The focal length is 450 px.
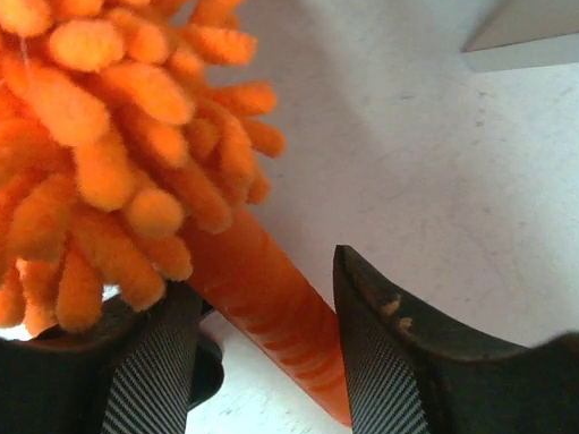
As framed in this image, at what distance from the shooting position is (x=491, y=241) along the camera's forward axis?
195 millimetres

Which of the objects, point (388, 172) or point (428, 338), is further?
point (388, 172)

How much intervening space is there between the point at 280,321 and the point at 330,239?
5.1 centimetres

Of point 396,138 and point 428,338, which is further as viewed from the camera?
point 396,138

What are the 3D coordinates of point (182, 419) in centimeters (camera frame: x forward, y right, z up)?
(11.6, -2.7, -5.2)

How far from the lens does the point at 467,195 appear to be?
0.19 meters

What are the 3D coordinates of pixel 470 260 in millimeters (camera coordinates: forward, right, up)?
(194, 77, -18)

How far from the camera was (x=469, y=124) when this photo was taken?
179 mm

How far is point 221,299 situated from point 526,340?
0.530 feet

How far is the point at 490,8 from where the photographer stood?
0.17 meters

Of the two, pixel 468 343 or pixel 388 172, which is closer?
pixel 468 343

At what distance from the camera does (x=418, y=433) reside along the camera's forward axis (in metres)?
0.07

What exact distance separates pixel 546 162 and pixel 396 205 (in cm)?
7.3

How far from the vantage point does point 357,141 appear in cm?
16.7

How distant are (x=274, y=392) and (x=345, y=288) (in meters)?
0.08

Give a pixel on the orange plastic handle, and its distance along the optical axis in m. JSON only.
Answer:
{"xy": [278, 314], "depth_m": 0.129}

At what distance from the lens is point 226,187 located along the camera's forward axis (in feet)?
0.33

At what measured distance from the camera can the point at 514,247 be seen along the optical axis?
0.20 metres
